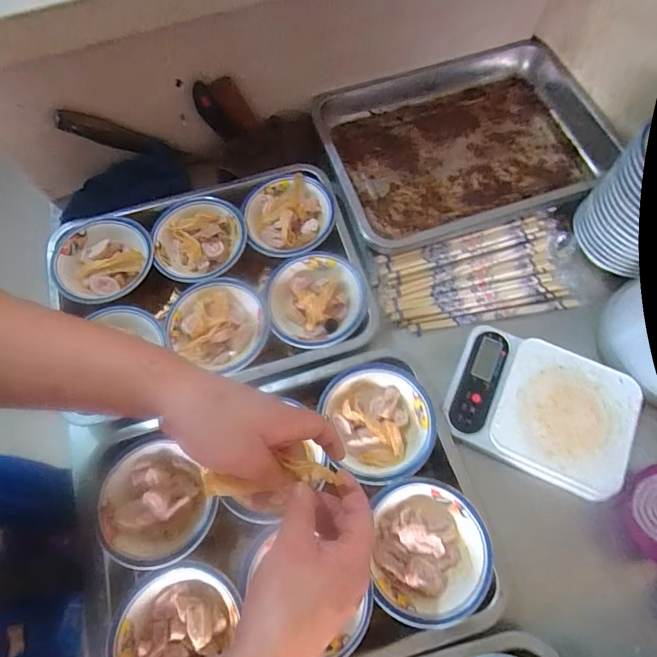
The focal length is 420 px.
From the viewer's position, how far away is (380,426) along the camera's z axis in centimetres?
47.5

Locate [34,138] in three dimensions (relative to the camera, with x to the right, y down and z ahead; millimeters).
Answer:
(-369, -238, 530)

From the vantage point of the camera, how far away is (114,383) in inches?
11.40

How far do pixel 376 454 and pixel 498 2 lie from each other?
65.2cm

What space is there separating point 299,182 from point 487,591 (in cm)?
52.8

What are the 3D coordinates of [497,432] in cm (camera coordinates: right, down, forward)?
(18.4, 11.3, 45.6)

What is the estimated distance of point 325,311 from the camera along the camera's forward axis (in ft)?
1.715

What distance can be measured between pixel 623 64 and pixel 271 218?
52.1cm

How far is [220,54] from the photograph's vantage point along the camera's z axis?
1.718ft

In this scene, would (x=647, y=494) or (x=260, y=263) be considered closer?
(x=647, y=494)

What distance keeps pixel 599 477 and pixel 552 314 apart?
20.5cm

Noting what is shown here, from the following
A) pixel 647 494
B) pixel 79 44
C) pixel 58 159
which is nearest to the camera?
pixel 647 494

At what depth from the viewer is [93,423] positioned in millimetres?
468

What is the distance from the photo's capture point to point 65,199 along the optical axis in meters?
0.632

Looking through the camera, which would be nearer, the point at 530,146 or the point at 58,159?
the point at 58,159

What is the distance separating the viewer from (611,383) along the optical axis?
18.81 inches

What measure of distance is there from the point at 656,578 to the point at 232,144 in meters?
0.748

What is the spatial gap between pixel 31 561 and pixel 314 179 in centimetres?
57.2

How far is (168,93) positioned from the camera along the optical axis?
0.547 meters

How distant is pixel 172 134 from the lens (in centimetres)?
59.8

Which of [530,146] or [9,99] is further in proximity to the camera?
[530,146]

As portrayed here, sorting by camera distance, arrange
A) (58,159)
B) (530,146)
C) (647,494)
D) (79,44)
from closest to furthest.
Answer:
1. (647,494)
2. (79,44)
3. (58,159)
4. (530,146)

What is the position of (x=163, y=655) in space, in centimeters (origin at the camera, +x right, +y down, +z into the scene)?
(-15.8, 31.3, 39.7)
